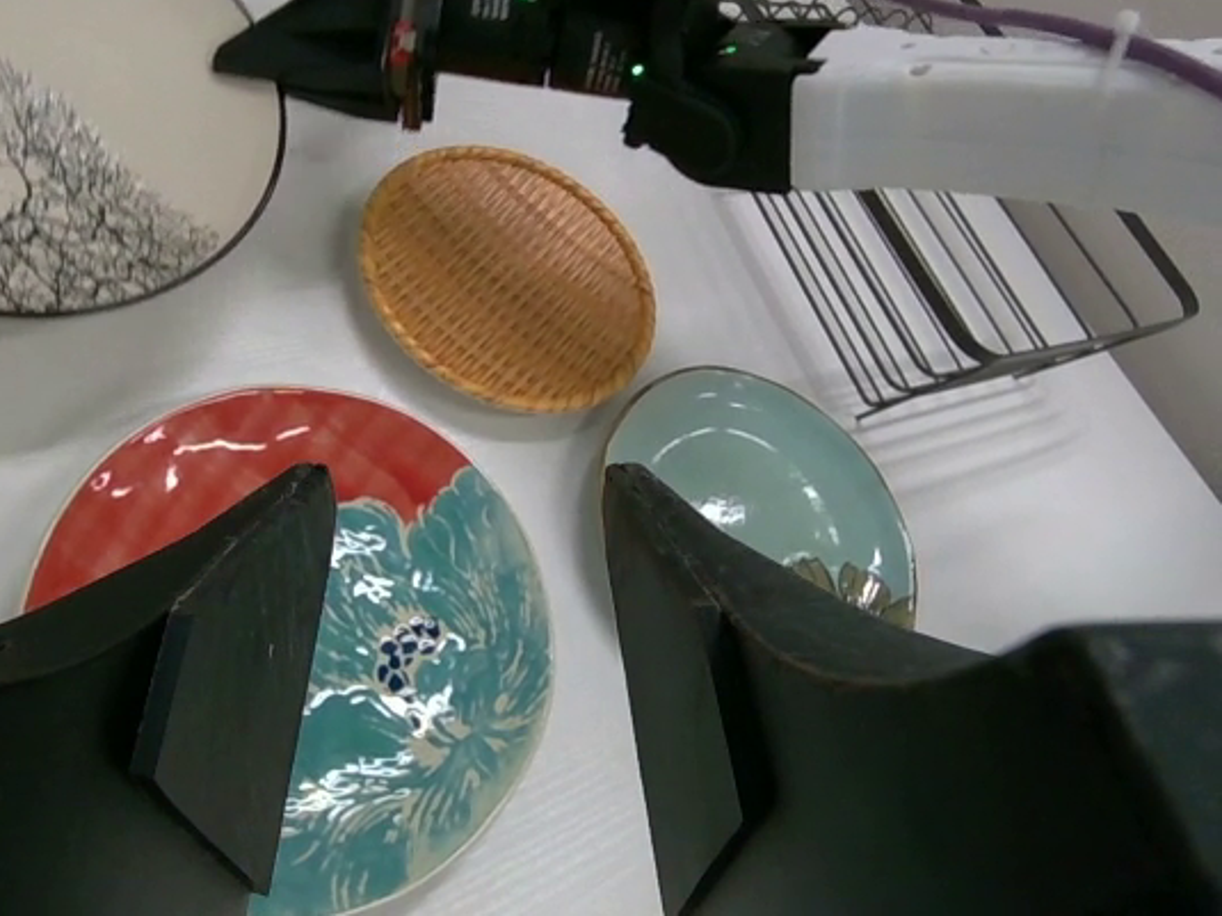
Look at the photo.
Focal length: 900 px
Answer: to be horizontally centred in the photo, the dish rack at (x=859, y=252) moves left.
In this photo, the way the tan plate at (x=508, y=282) must go, left or right, to reach the dish rack at (x=859, y=252) is right.
